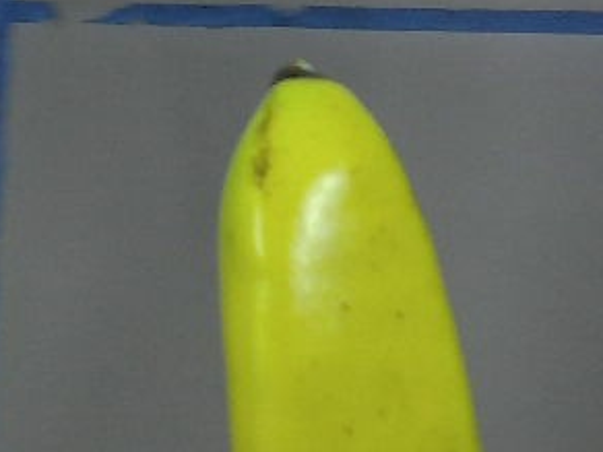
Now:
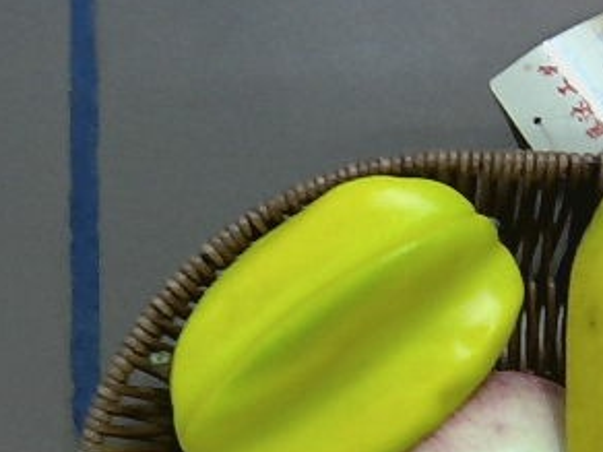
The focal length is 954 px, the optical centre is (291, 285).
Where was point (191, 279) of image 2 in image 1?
out of view
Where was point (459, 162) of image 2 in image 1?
out of view
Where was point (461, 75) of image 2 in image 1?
out of view
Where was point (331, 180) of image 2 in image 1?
out of view
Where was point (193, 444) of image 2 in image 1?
out of view
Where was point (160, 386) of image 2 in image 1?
out of view
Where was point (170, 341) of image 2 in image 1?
out of view
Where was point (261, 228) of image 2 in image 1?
out of view
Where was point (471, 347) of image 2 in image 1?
out of view
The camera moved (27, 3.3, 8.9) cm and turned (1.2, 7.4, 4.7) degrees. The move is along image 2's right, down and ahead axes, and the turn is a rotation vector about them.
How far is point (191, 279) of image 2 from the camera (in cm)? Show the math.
Match in image 1: out of view, so can't triangulate
Depth by eye: about 27.7 cm
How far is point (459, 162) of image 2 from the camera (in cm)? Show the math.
Match in image 1: out of view, so can't triangulate
Depth by eye: about 27.8 cm
